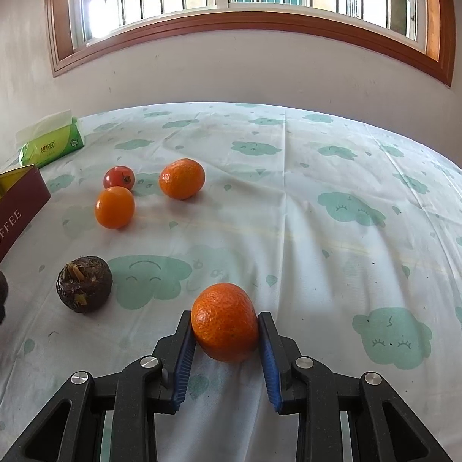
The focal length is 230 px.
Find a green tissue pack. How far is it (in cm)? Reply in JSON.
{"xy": [54, 136], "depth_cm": 29.4}
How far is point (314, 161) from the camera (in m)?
0.255
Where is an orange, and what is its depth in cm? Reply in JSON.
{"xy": [223, 316], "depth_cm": 9.7}
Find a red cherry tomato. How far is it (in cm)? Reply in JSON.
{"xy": [120, 175], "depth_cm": 20.2}
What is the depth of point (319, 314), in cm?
13.0
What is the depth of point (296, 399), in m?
0.063
